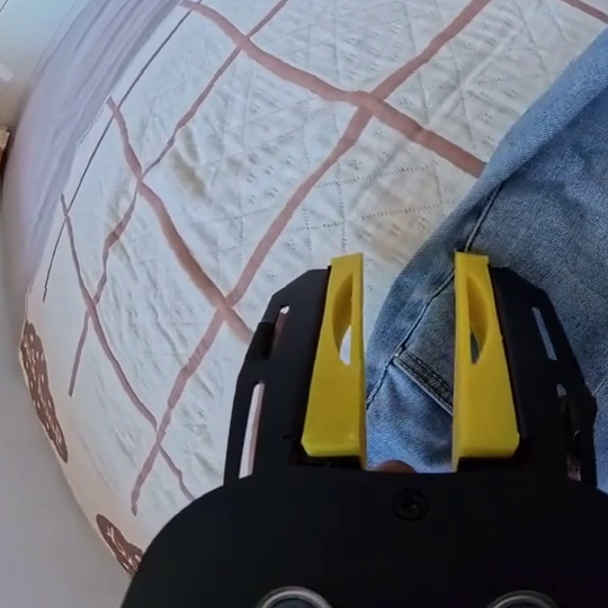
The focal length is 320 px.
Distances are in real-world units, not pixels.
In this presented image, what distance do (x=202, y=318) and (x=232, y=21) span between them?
37.2 centimetres

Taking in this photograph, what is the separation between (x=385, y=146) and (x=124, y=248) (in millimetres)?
347

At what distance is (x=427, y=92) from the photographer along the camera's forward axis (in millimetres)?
194

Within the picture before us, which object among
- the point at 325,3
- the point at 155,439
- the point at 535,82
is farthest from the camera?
the point at 155,439

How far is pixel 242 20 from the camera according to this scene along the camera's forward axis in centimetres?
30.7

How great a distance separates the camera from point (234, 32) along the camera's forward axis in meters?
0.31

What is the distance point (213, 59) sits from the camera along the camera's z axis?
324 mm

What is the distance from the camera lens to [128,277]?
37.9 centimetres

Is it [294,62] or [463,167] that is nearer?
[463,167]

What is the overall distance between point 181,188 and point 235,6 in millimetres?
275

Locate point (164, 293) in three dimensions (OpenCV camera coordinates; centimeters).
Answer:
(-15.2, -0.8, 33.8)

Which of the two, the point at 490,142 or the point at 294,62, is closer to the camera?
the point at 490,142

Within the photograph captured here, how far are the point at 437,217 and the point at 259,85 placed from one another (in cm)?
23.3

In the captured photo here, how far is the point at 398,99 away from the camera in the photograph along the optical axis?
20.6cm

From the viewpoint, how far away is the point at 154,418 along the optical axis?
1.174 ft

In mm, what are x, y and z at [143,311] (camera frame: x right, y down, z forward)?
(-190, 12, 361)

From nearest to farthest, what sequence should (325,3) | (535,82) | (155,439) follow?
(535,82), (325,3), (155,439)

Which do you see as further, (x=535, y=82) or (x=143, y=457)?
(x=143, y=457)

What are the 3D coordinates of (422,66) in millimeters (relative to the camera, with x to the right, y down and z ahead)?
(84, -190, 195)

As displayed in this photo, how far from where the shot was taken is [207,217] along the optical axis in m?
0.30

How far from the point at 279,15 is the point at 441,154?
10.90 inches

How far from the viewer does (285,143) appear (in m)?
0.26

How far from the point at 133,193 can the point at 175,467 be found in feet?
1.10
